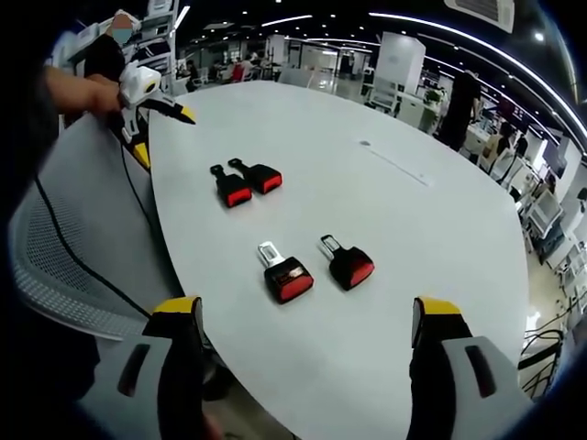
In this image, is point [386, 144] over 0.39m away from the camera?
yes
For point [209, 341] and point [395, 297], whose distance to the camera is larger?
point [395, 297]
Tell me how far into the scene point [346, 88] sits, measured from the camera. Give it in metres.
3.858m
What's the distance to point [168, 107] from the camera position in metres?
0.270m
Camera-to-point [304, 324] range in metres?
0.219m
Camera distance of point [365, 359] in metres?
0.189m
